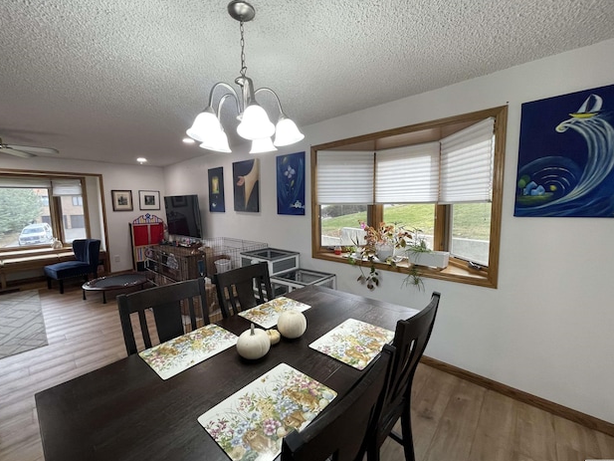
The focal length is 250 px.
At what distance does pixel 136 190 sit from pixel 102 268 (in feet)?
5.54

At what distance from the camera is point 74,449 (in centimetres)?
69

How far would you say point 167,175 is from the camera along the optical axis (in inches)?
215

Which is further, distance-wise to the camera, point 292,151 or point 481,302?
point 292,151

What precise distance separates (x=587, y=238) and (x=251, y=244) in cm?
333

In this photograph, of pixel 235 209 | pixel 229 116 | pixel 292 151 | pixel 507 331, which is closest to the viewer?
pixel 507 331

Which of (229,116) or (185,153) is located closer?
(229,116)

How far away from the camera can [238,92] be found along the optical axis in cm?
200

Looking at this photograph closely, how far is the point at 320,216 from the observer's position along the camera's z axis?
9.90 feet

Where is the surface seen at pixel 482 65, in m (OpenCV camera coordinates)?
(1.18, -1.11, 1.72)

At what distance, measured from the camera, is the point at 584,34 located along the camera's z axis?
55.6 inches

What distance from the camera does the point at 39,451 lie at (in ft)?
4.89

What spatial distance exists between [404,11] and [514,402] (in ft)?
8.51

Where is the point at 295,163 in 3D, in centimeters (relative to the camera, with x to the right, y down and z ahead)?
(-14, -79, 301)

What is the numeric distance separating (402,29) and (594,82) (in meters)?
1.22

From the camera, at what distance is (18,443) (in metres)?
1.55

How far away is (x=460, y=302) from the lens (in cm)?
209

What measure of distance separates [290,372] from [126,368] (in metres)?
0.68

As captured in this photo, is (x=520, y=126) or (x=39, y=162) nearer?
(x=520, y=126)

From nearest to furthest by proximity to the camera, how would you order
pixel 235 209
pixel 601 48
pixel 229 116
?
pixel 601 48 < pixel 229 116 < pixel 235 209

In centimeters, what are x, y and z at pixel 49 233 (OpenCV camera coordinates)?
(-501, 6, 486)

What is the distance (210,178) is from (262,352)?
12.3ft

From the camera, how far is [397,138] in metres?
2.41
